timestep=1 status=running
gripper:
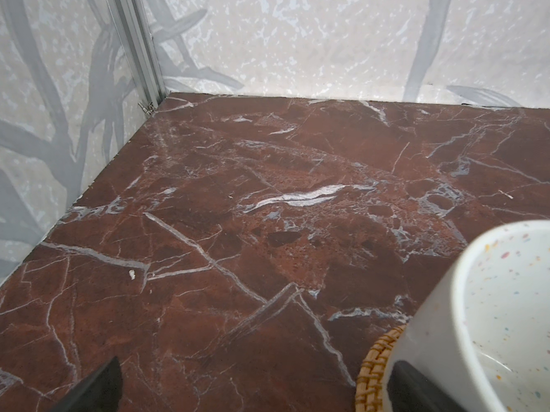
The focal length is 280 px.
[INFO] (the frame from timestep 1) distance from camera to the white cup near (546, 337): 12.1 centimeters
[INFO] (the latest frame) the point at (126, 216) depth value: 24.8 centimeters
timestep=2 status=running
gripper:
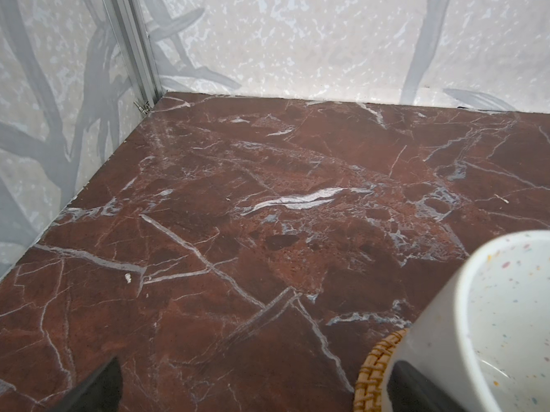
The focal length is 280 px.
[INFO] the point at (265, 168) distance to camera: 29.4 centimeters
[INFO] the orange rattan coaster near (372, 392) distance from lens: 15.0 centimeters
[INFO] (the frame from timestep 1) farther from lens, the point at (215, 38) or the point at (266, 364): the point at (215, 38)
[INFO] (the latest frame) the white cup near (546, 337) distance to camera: 11.9 centimeters
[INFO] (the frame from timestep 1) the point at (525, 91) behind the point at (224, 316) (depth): 21.0 centimeters
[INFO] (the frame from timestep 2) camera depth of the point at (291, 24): 38.0 centimeters
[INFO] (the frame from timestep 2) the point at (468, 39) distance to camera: 36.7 centimeters
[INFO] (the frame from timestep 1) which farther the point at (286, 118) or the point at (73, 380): the point at (286, 118)
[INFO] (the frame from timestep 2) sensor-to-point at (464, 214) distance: 25.1 centimeters
